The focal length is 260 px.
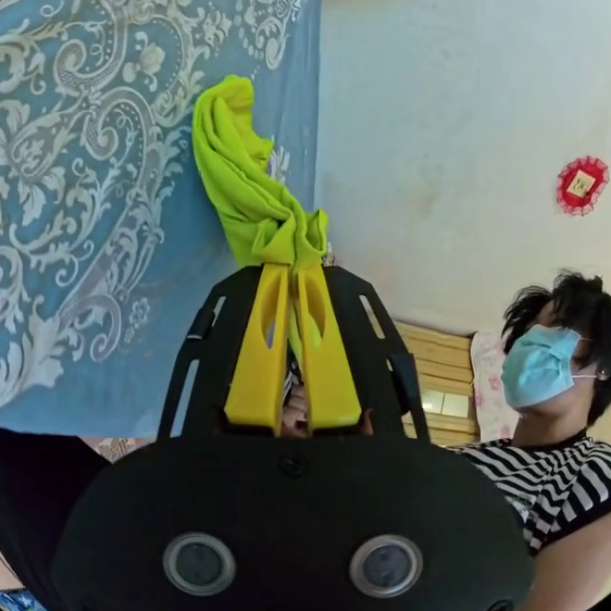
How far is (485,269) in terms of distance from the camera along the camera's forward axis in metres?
1.373

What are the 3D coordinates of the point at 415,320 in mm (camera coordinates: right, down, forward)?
(986, 155, 2233)

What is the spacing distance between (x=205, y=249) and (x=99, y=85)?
320mm

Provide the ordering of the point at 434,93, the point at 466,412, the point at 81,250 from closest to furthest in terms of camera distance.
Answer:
1. the point at 81,250
2. the point at 434,93
3. the point at 466,412

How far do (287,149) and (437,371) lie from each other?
6.844 ft

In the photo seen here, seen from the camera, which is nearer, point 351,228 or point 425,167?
point 425,167

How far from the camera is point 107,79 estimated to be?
134 mm

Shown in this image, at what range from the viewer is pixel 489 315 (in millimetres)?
1820

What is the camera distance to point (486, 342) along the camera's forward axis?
2061 mm

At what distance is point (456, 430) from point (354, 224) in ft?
6.124

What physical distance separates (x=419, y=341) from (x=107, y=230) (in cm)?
230.7

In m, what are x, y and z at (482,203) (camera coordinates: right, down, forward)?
(0.826, -0.439, 0.970)

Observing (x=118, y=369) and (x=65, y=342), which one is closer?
(x=65, y=342)

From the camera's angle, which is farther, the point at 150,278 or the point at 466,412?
the point at 466,412

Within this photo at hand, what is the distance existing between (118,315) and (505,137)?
1219 mm

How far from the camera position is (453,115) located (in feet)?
2.189

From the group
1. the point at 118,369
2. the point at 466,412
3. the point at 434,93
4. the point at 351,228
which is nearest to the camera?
the point at 118,369

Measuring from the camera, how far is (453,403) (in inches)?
76.51

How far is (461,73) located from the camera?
0.520m

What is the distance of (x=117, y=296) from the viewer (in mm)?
267

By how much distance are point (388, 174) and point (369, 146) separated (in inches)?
6.34

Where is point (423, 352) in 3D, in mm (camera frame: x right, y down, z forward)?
(1011, 421, 2105)

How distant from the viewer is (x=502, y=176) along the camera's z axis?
80.6 cm
